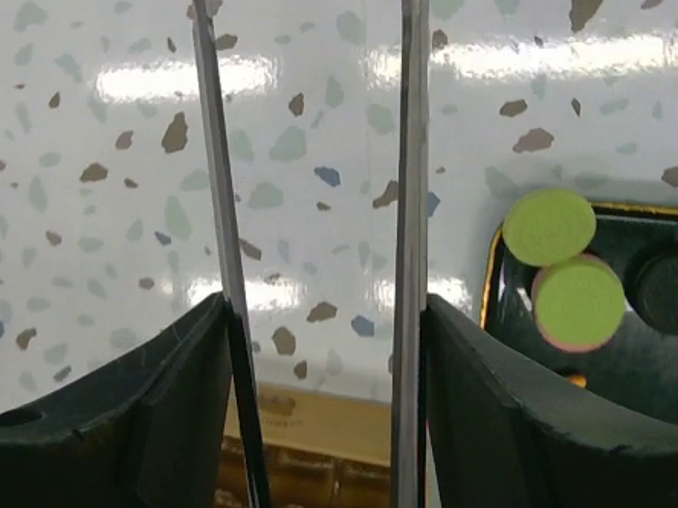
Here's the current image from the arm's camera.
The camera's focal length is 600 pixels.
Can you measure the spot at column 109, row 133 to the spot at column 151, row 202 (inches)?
1.8 inches
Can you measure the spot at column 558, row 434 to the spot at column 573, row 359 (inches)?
11.9 inches
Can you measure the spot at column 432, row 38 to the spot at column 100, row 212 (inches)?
8.6 inches
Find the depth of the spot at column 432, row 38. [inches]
12.2 inches
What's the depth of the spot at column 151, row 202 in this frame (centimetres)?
35.6 centimetres
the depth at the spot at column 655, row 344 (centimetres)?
33.4 centimetres
